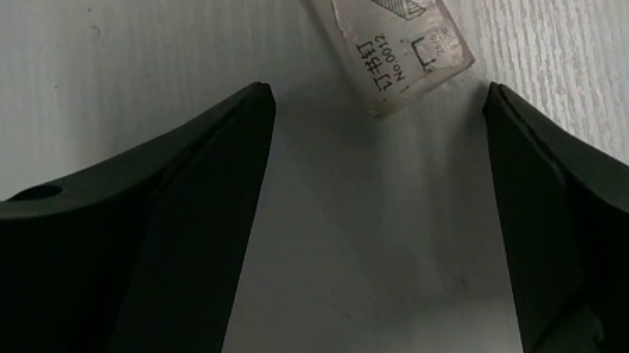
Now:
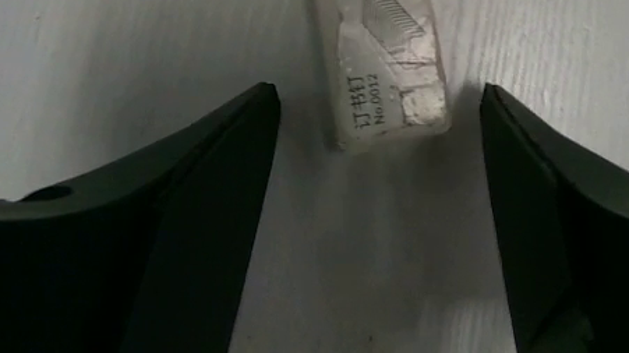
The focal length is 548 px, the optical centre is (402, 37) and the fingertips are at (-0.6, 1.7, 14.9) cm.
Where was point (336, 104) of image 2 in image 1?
[355, 77]
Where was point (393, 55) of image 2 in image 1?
[393, 9]
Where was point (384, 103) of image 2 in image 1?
[399, 59]
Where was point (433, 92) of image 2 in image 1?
[443, 33]
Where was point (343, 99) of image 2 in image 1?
[359, 69]
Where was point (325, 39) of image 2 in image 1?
[324, 18]
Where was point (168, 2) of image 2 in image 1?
[167, 32]
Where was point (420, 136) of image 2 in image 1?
[443, 80]
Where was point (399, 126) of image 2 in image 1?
[420, 76]
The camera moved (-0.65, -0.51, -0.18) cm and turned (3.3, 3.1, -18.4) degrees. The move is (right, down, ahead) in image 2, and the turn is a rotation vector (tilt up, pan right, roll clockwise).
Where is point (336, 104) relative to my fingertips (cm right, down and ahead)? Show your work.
Same point in image 1: (355, 77)
Lens distortion: small
With the camera's turn undone = (355, 77) rotated by (-3.3, -3.1, 18.4) degrees = (310, 87)
Shift in x = 310 - 336 = -26 px
Pixels from centre = 310 - 402 = -92 px
Depth = (focal length · move right - pixels from centre · move ahead) / shift = (548 · (-0.65) - (-92) · (-0.18)) / (-26) = (-356.2 - 16.56) / (-26) = -372.76 / (-26) = 14.3 cm
Right of the camera = (x - centre x) · depth / focal length = (336 - 402) · 14.3 / 548 = -1.7 cm
Down from the camera = (y - centre y) · depth / focal length = (104 - 37) · 14.3 / 548 = 1.7 cm
Offset = (right, down, depth) - fingertips = (-1.7, 1.7, 14.3) - (-0.6, 1.7, 14.9) = (-1.1, 0.0, -0.6) cm
Would the fingertips close on that exact spot? yes
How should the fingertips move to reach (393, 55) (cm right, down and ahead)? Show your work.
Same point in image 1: (393, 9)
Lens distortion: small
With the camera's turn undone = (393, 9) rotated by (-3.3, -3.1, 18.4) degrees = (368, 34)
Shift in x = 368 - 393 = -25 px
Pixels from centre = 368 - 402 = -34 px
Depth = (focal length · move right - pixels from centre · move ahead) / shift = (548 · (-0.65) - (-34) · (-0.18)) / (-25) = (-356.2 - 6.12) / (-25) = -362.32 / (-25) = 14.5 cm
Right of the camera = (x - centre x) · depth / focal length = (393 - 402) · 14.5 / 548 = -0.2 cm
Down from the camera = (y - centre y) · depth / focal length = (55 - 37) · 14.5 / 548 = 0.5 cm
Offset = (right, down, depth) - fingertips = (-0.2, 0.5, 14.5) - (-0.6, 1.7, 14.9) = (0.4, -1.2, -0.4) cm
Would the fingertips close on that exact spot? maybe
